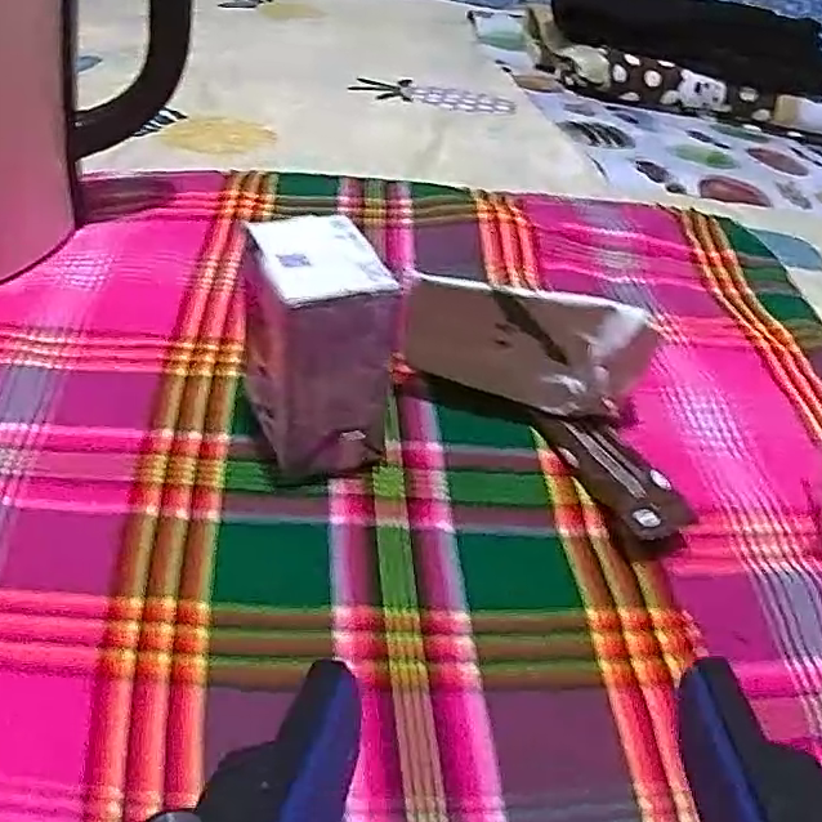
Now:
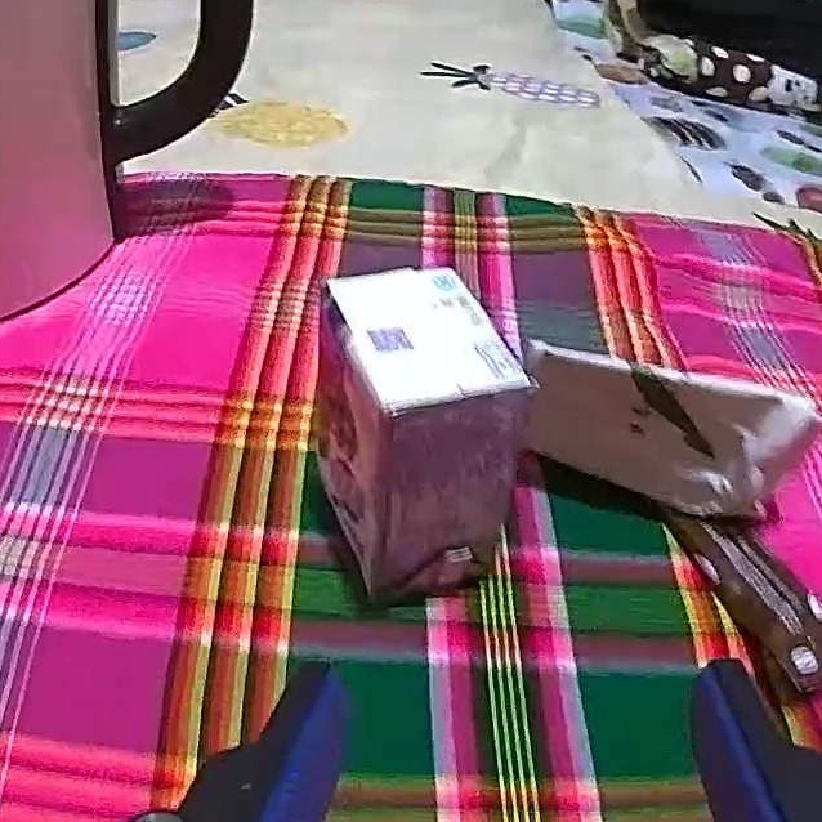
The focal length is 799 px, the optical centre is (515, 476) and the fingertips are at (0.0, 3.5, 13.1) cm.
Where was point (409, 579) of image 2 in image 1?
[313, 458]
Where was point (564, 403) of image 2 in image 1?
[442, 327]
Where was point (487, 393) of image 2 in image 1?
[366, 293]
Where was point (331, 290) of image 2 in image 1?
[251, 233]
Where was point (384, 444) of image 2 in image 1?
[288, 333]
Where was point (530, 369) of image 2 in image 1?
[411, 295]
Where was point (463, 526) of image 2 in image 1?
[355, 409]
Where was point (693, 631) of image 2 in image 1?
[555, 504]
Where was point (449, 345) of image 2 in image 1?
[340, 264]
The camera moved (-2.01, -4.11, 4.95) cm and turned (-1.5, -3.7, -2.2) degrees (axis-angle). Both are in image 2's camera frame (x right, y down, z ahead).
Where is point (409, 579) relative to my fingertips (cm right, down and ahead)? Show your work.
Match in image 1: (313, 458)
Lens distortion: small
Without the rotation = (313, 458) rotated by (1.5, 3.7, 2.2) degrees = (368, 431)
Shift in y = 431 − 579 = -148 px
Pixels from centre = 431 − 476 = -45 px
Depth = (focal length × move down − pixels from centre × move ahead) / shift = (799 × (-4.11) − (-45) × 4.95) / (-148) = (-3283.89 − (-222.75)) / (-148) = -3061.14 / (-148) = 20.7 cm
Right of the camera = (x − centre x) × depth / focal length = (409 − 515) × 20.7 / 799 = -2.7 cm
Down from the camera = (y − centre y) × depth / focal length = (579 − 476) × 20.7 / 799 = 2.7 cm
From the fingertips = (right, down, depth) − fingertips = (-2.7, 2.7, 20.7) − (0.0, 3.5, 13.1) = (-2.7, -0.8, 7.6) cm
Is that point where the fingertips would close? no
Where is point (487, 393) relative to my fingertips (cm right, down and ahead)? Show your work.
Match in image 1: (366, 293)
Lens distortion: small
Without the rotation = (366, 293) rotated by (1.5, 3.7, 2.2) degrees = (426, 268)
Shift in y = 268 − 393 = -125 px
Pixels from centre = 268 − 476 = -208 px
Depth = (focal length × move down − pixels from centre × move ahead) / shift = (799 × (-4.11) − (-208) × 4.95) / (-125) = (-3283.89 − (-1029.6)) / (-125) = -2254.29 / (-125) = 18.0 cm
Right of the camera = (x − centre x) × depth / focal length = (487 − 515) × 18.0 / 799 = -0.6 cm
Down from the camera = (y − centre y) × depth / focal length = (393 − 476) × 18.0 / 799 = -1.9 cm
From the fingertips = (right, down, depth) − fingertips = (-0.6, -1.9, 18.0) − (0.0, 3.5, 13.1) = (-0.6, -5.4, 4.9) cm
Is that point where the fingertips would close? no
